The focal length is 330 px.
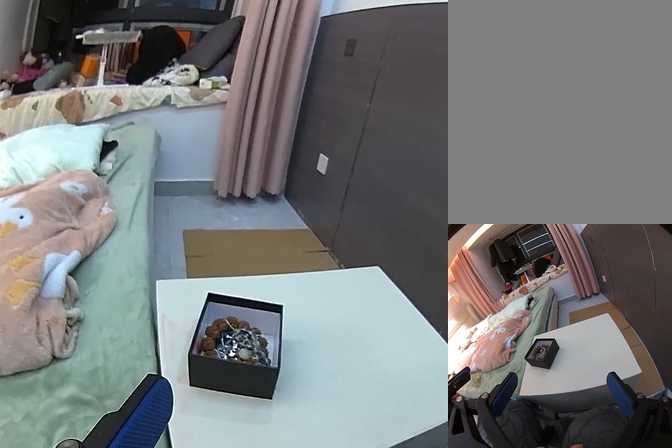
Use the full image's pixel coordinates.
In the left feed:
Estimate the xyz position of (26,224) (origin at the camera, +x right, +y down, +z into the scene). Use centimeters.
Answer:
(-37.4, -1.6, 54.9)

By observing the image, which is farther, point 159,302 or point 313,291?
point 313,291

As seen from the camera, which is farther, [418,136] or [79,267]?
[418,136]

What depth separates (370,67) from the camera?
1195mm

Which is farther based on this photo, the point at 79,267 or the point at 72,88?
the point at 72,88

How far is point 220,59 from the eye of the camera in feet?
6.219

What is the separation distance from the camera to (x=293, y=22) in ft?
5.086

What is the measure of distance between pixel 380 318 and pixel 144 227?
1.752 ft

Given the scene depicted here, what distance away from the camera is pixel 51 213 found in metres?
0.624

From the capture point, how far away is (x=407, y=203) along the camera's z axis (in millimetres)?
993

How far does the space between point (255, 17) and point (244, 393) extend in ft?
5.479

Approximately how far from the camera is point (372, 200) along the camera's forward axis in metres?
1.198

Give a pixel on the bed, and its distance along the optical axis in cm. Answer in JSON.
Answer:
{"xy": [37, 363], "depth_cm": 35.8}

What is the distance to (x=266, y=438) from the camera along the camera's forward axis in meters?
0.301

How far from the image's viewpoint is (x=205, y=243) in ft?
5.055

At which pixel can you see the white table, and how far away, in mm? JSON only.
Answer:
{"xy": [362, 363], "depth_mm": 401}

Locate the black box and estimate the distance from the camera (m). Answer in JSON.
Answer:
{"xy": [235, 347], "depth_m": 0.395}

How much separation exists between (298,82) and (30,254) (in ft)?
5.340

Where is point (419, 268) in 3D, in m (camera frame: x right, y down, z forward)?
(0.612, 0.129, 0.916)

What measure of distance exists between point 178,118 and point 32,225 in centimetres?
139.6
